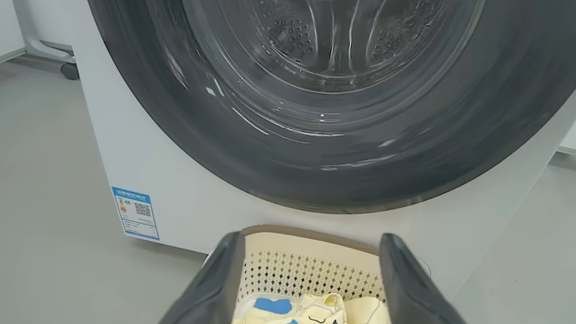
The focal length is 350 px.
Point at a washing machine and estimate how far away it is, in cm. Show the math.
Pixel: (331, 82)
Edge pixels: (91, 118), (574, 118)
Size in the image = 574 - 91 = 483 px
Actual size ≈ 58.7 cm
Depth = focal length · actual size / size in the image = 350 · 58.7 / 483 = 42.5 cm
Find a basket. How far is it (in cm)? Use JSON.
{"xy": [299, 261], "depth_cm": 56.1}
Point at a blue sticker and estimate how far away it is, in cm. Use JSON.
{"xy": [277, 306], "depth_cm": 57.1}
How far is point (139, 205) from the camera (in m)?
0.570
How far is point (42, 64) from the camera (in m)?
1.163
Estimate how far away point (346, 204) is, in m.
0.442
